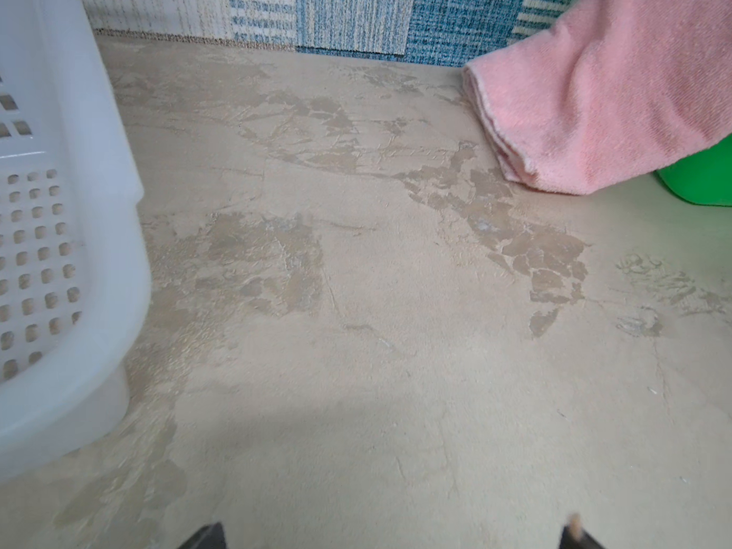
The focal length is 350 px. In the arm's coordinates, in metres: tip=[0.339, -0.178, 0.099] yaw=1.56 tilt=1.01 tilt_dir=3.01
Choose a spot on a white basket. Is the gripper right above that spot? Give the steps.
White basket: at (27, 260)
Spot straight below the gripper: (353, 519)
Offset right in the image ≈ -0.187 m
Offset up in the image ≈ 0.118 m
Image right, in the arm's axes = (cos(yaw), sin(yaw)) = (cos(1.56), sin(1.56)) = (0.011, 1.000)
Image up, in the arm's axes = (-sin(yaw), cos(yaw)) = (-1.000, 0.011)
Move = offset right × image right + offset up × image up = -0.187 × (0.011, 1.000) + 0.118 × (-1.000, 0.011) = (-0.120, -0.186) m
New position = tip + move = (0.339, -0.178) + (-0.120, -0.186) = (0.219, -0.364) m
Length of the move = √((-0.120)² + (-0.186)²) = 0.221 m
Lined up (within 0.02 m)? 0.221 ≥ 0.02, so no
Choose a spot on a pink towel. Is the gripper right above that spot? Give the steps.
Pink towel: at (625, 88)
Spot straight below the gripper: (353, 519)
Offset right in the image ≈ 0.219 m
Offset up in the image ≈ 0.305 m
Image right, in the arm's axes = (cos(yaw), sin(yaw)) = (cos(1.56), sin(1.56)) = (0.011, 1.000)
Image up, in the arm's axes = (-sin(yaw), cos(yaw)) = (-1.000, 0.011)
Move = offset right × image right + offset up × image up = 0.219 × (0.011, 1.000) + 0.305 × (-1.000, 0.011) = (-0.303, 0.222) m
New position = tip + move = (0.339, -0.178) + (-0.303, 0.222) = (0.036, 0.044) m
Length of the move = √((-0.303)² + 0.222²) = 0.376 m
Lined up (within 0.02 m)? 0.376 ≥ 0.02, so no
